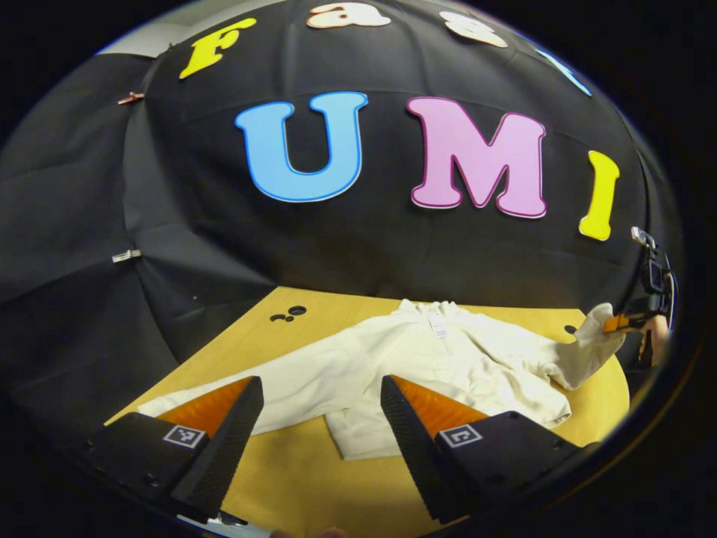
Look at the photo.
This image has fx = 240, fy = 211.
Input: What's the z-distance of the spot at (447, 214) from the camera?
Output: 21 in
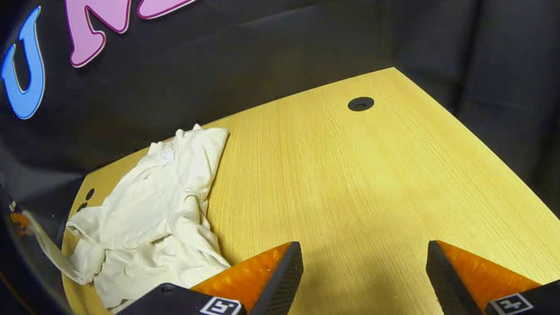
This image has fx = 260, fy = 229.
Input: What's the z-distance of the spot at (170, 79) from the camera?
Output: 20 in
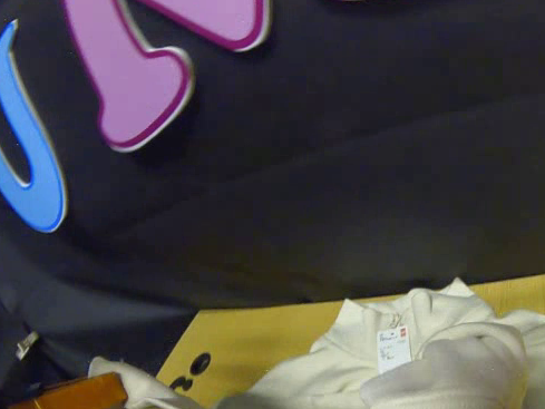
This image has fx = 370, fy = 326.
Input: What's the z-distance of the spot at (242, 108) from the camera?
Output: 10 in
